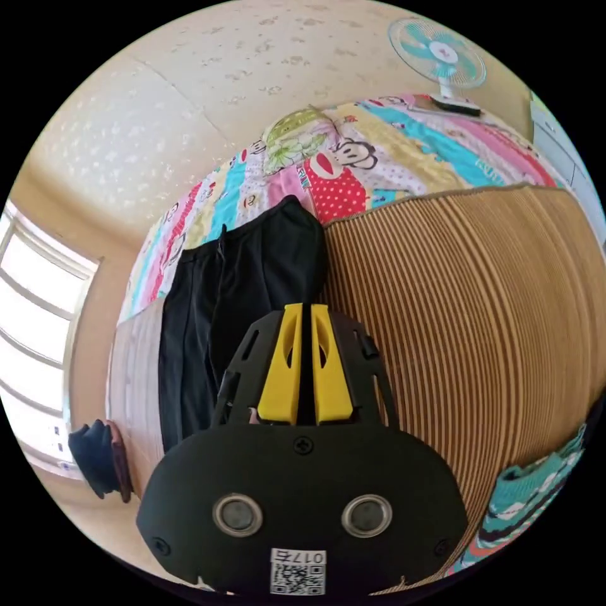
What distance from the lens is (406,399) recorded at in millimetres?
149

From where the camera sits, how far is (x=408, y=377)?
6.09 inches

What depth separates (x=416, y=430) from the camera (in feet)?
0.434

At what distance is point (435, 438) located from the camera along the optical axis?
0.394ft
